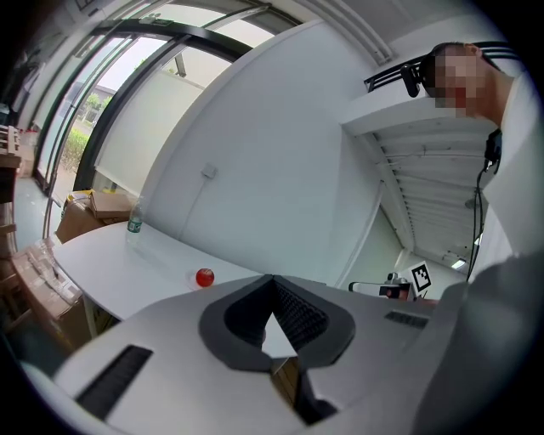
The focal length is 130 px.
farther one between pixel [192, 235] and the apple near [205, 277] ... Pixel [192, 235].
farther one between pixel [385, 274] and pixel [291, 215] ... Pixel [385, 274].
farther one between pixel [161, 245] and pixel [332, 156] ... Pixel [332, 156].
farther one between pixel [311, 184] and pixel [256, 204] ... Pixel [311, 184].
